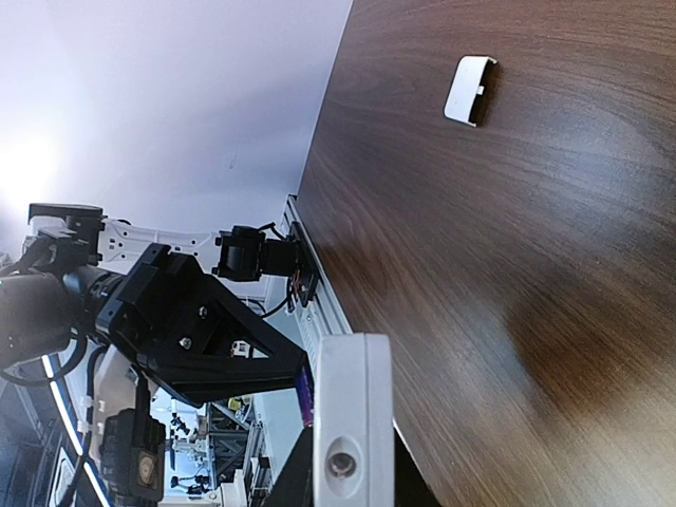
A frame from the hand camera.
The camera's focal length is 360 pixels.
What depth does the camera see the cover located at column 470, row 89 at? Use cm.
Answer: 24 cm
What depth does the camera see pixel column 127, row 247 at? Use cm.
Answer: 46 cm
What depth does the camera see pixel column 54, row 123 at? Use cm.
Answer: 55 cm
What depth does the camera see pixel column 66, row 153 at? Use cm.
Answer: 59 cm
